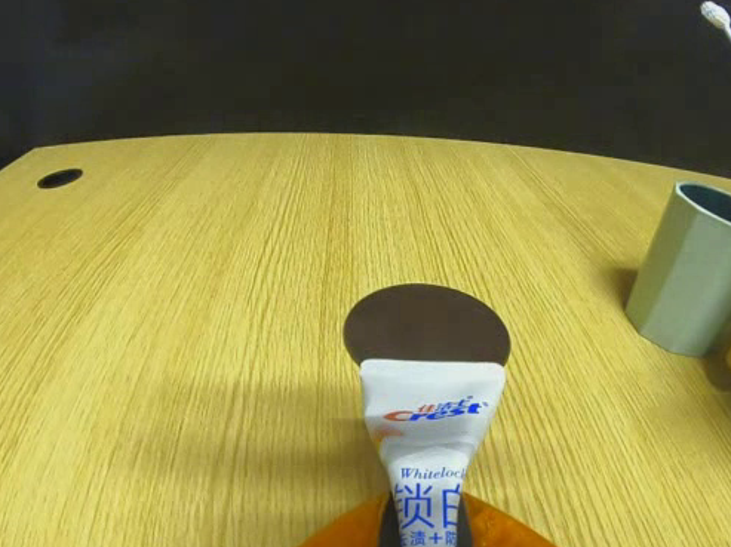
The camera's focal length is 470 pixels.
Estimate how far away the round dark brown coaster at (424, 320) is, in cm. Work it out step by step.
Real size: about 9.3 cm
Edges: (344, 324), (503, 324)
Size in the image = 503 - 344 = 159 px
Depth = focal length * real size / size in the image = 470 * 9.3 / 159 = 27.5 cm
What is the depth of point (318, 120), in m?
0.574
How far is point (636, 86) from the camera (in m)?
0.570
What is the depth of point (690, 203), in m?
0.231
